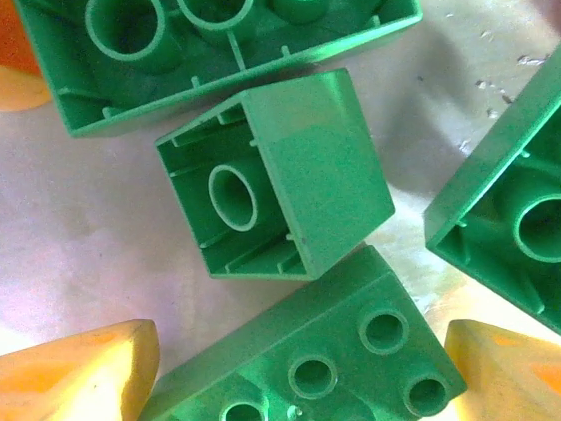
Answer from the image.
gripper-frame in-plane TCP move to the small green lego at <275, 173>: 4 mm to the left; 45 mm up
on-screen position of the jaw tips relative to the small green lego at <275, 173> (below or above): below
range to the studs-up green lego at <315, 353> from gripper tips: 23 mm
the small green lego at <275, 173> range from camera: 61 mm
